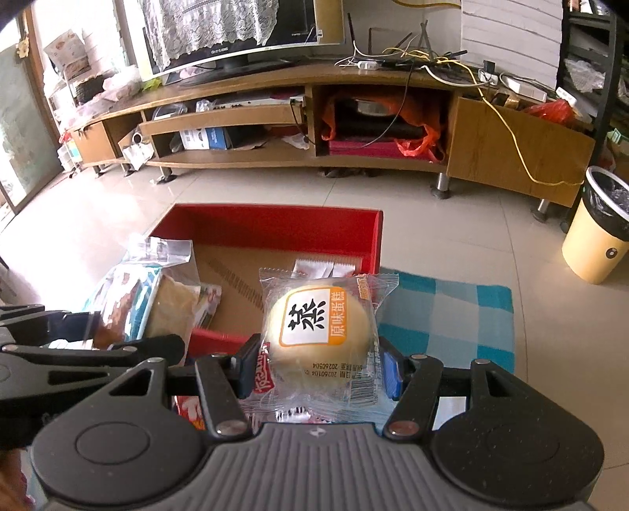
Q1. Determine whether the surface at x=166, y=267 is positioned at a distance of less than 10 inches from the camera. Reply YES or NO.
A1. YES

Q2. How far into the scene is the surface at x=510, y=144, counting from the camera? No need to be exact.
A2. 23 inches

Q3. Report the depth value at the surface at x=479, y=252. No need to be exact.
A3. 28 inches

Q4. Is the surface at x=408, y=108 at less than 60 inches from the camera? Reply YES or NO.
A4. YES

Q5. Find the depth of the surface at x=175, y=280. No need to be exact.
A5. 6 inches

Q6. The surface at x=73, y=217 vs the surface at x=213, y=441: is the first one farther from the camera? Reply YES or NO.
A6. YES

Q7. Can you estimate how far the surface at x=213, y=441 is from the surface at x=175, y=280? No need to be exact.
A7. 5 inches

